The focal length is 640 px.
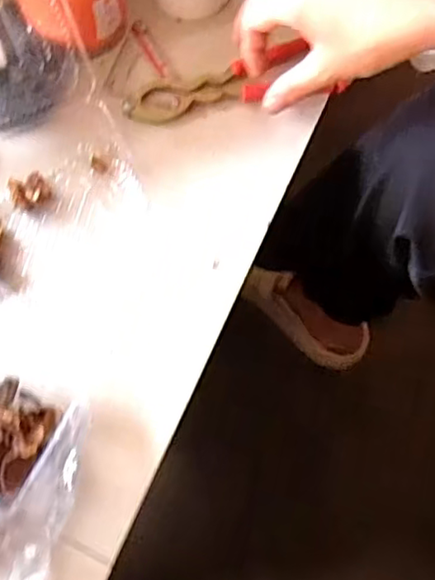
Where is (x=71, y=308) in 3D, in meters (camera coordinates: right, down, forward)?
(-0.099, 0.012, 0.428)

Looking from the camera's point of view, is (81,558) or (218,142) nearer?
(81,558)

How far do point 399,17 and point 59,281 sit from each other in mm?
272

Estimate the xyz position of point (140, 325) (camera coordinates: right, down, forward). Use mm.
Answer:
(-52, 23, 426)

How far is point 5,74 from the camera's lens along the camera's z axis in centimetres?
44.9

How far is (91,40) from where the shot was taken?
0.472m

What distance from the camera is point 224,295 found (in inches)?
17.03

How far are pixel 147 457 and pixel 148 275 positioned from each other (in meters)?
0.117

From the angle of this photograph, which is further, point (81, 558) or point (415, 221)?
point (415, 221)

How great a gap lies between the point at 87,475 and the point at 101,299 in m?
0.112

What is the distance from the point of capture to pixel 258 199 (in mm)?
462

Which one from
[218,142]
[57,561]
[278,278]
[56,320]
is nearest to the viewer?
[57,561]

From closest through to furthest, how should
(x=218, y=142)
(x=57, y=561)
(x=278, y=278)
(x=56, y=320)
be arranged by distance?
1. (x=57, y=561)
2. (x=56, y=320)
3. (x=218, y=142)
4. (x=278, y=278)

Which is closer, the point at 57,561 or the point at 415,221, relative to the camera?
the point at 57,561

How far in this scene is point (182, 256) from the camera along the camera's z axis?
0.437 metres

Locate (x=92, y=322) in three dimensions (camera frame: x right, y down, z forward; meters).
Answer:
(-0.084, 0.021, 0.424)

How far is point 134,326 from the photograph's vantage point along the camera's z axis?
42.5cm

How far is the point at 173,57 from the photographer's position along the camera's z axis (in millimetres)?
503

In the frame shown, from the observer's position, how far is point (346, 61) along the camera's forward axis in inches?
15.63

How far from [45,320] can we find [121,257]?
2.62 inches

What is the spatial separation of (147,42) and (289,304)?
0.391m

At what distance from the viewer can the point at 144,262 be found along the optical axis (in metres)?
0.435
